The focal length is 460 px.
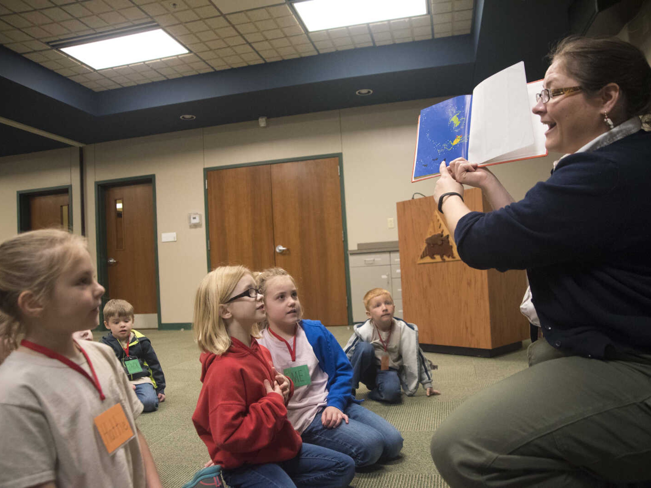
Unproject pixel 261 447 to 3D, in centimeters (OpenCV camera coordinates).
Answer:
(-18, 58, 132)

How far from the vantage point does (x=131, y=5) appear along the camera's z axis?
3.88 m

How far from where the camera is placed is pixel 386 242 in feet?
17.7

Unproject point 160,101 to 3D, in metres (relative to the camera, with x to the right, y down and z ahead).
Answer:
(-1.91, -1.65, 5.38)

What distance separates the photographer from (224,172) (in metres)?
6.17

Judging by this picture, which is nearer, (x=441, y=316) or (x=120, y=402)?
(x=120, y=402)

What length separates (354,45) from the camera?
15.7ft

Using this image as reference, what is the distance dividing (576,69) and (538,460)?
817mm

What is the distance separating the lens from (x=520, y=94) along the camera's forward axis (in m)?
1.23

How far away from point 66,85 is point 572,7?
5.09 meters

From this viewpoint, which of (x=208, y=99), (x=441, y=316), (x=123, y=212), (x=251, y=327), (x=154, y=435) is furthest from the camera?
(x=123, y=212)

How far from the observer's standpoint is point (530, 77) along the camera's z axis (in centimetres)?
475

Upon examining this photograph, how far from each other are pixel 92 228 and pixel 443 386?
5750mm

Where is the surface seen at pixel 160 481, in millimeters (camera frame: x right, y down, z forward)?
(-595, 858, 1679)

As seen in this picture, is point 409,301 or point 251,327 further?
point 409,301

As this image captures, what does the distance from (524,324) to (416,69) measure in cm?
273

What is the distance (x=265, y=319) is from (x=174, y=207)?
200 inches

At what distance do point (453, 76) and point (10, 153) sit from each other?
646 centimetres

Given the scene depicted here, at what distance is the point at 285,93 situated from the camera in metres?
5.19

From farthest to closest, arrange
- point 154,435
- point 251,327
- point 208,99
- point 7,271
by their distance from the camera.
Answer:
point 208,99, point 154,435, point 251,327, point 7,271

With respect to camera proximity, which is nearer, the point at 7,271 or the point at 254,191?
the point at 7,271

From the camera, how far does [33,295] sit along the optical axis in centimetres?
86

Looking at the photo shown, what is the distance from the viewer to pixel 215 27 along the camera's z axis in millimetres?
4263
